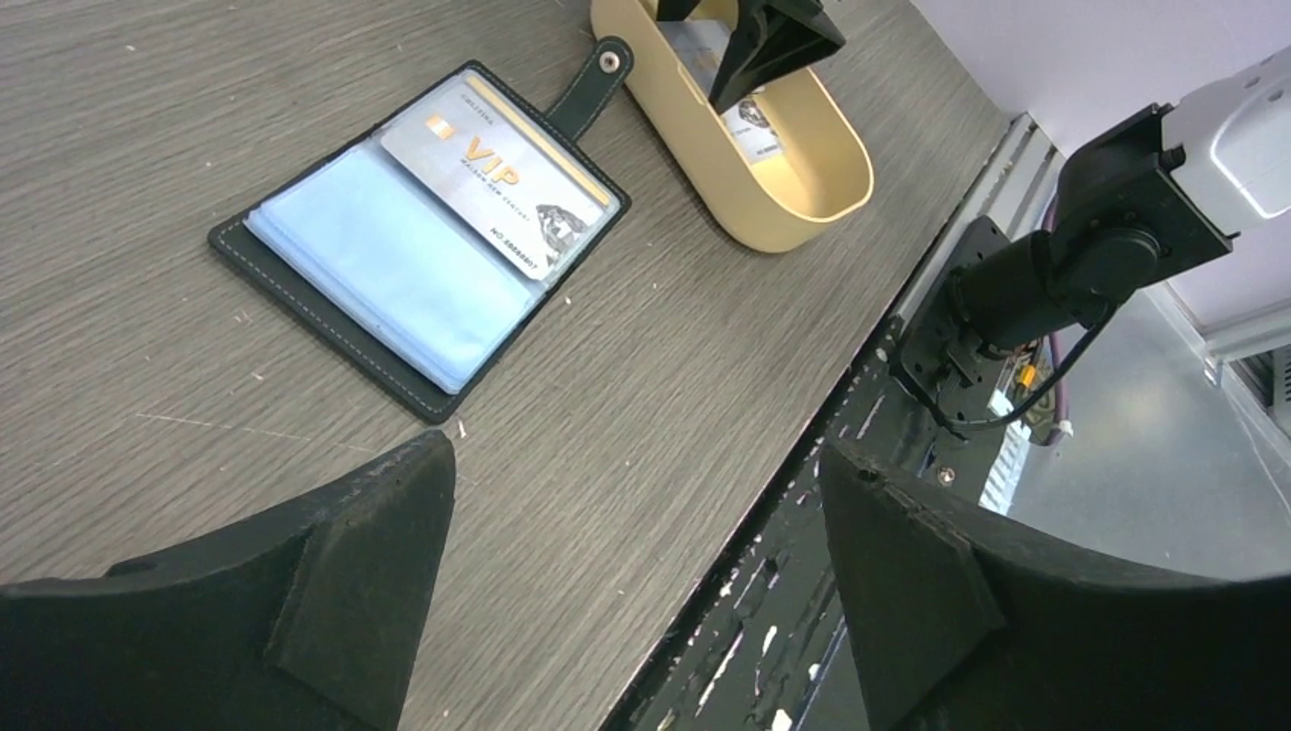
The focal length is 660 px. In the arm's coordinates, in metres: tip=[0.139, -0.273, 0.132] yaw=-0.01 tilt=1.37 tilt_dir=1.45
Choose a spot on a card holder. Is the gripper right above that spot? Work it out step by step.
Card holder: pixel (364, 247)
Where the gripper would land: (484, 546)
Error right in the image: about -0.062 m
Error up in the image: about 0.102 m
Image right, in the arm's axes = (cos(yaw), sin(yaw)) = (cos(-0.01), sin(-0.01)) = (1.000, -0.010)
Image up, in the arm's axes = (-sin(yaw), cos(yaw)) = (0.010, 1.000)
Move = error right * image right + error up * image up = -0.062 * (1.000, -0.010) + 0.102 * (0.010, 1.000) = (-0.061, 0.103) m
Goal = tip + move = (0.139, -0.273) + (-0.061, 0.103) = (0.078, -0.170) m
Distance to move = sqrt((-0.061)^2 + 0.103^2) = 0.120 m
Lined up (within 0.02 m)? 0.120 >= 0.02, so no
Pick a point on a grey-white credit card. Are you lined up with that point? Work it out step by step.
Grey-white credit card: pixel (463, 140)
Where the gripper would land: (484, 546)
Error right in the image: about -0.034 m
Error up in the image: about 0.166 m
Image right, in the arm's axes = (cos(yaw), sin(yaw)) = (cos(-0.01), sin(-0.01)) = (1.000, -0.010)
Image up, in the arm's axes = (-sin(yaw), cos(yaw)) = (0.010, 1.000)
Move = error right * image right + error up * image up = -0.034 * (1.000, -0.010) + 0.166 * (0.010, 1.000) = (-0.032, 0.166) m
Goal = tip + move = (0.139, -0.273) + (-0.032, 0.166) = (0.107, -0.107) m
Distance to move = sqrt((-0.032)^2 + 0.166^2) = 0.169 m
Lined up (within 0.02 m)? 0.169 >= 0.02, so no
